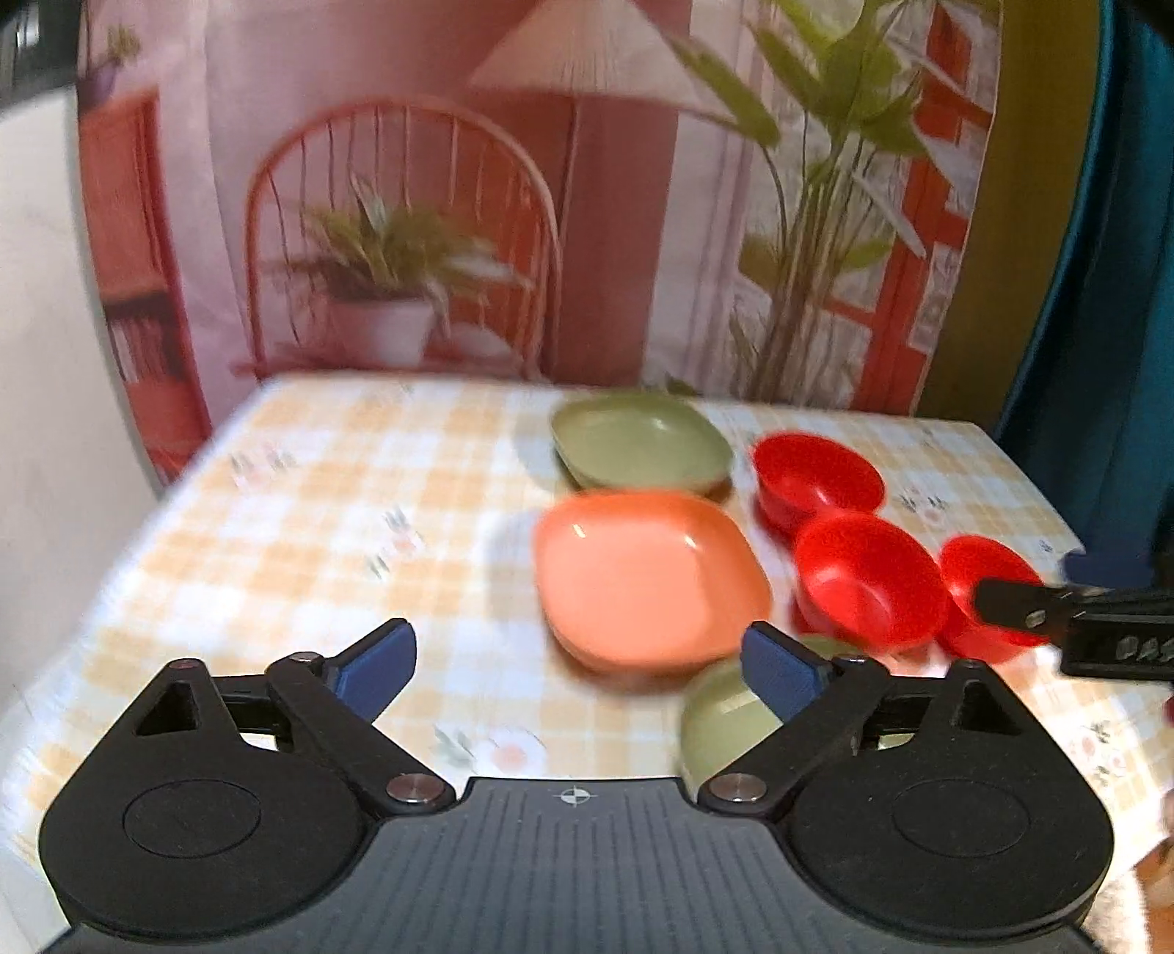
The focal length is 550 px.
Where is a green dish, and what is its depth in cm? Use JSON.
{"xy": [629, 439], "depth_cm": 51.5}
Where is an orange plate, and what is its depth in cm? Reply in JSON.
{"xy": [650, 581], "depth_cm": 37.7}
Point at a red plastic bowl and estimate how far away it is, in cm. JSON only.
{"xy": [968, 561], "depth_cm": 36.1}
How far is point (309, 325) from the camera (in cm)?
64.8
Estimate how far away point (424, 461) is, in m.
0.473
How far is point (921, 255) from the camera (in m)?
0.540
